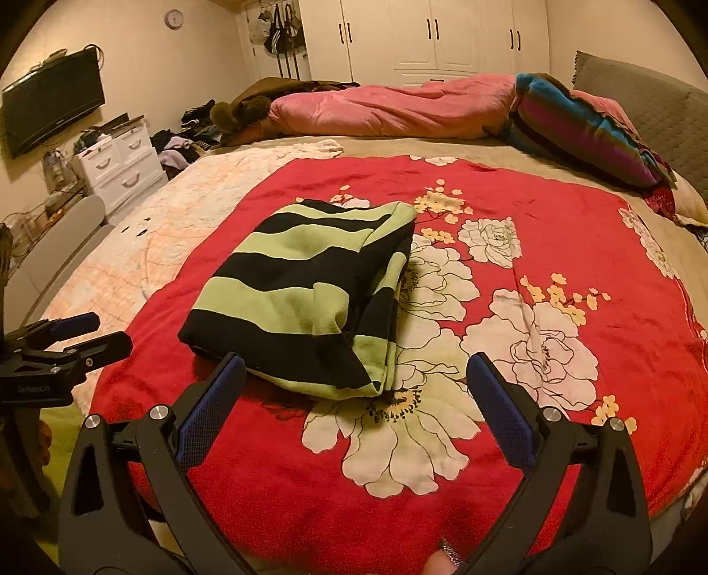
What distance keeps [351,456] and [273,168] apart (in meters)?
0.67

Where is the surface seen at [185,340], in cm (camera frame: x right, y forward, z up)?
(-15.6, 21.4, -5.4)

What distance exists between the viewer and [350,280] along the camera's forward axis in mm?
214

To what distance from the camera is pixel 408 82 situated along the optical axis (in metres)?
2.02

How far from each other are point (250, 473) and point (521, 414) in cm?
20.1

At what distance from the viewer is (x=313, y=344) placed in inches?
8.47

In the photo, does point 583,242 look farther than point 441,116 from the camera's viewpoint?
No

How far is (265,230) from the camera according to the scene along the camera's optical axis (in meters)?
0.31

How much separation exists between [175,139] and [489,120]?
6.187 ft

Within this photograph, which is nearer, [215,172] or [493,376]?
[493,376]

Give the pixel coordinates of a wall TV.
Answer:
[53,102]

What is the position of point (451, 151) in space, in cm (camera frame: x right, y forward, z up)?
(27.1, 66.1, 36.3)

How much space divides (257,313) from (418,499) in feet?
0.67

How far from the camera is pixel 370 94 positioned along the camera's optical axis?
796 mm

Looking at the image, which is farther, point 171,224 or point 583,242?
point 171,224

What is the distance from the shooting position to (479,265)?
31.5cm

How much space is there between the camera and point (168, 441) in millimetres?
55

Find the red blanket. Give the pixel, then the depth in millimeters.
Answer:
[553,212], 380 millimeters

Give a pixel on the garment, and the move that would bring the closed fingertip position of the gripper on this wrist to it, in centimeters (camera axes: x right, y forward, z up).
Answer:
(305,297), offset (-4.0, 9.4, 2.4)

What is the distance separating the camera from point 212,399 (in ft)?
0.26
